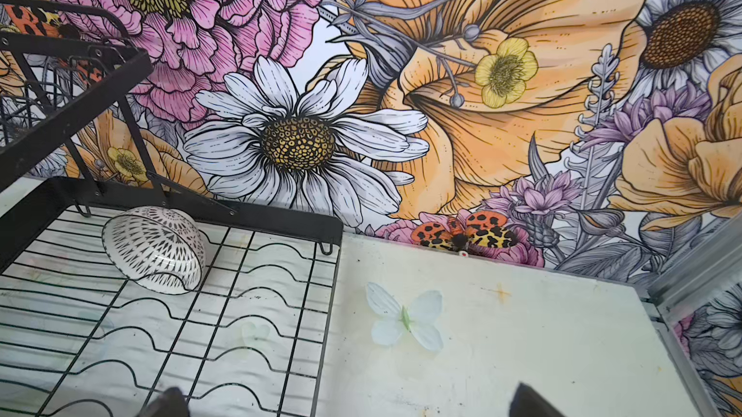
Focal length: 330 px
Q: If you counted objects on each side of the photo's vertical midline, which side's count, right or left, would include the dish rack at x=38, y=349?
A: left
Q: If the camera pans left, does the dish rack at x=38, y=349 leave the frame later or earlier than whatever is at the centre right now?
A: later
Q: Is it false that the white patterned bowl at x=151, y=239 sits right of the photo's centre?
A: yes
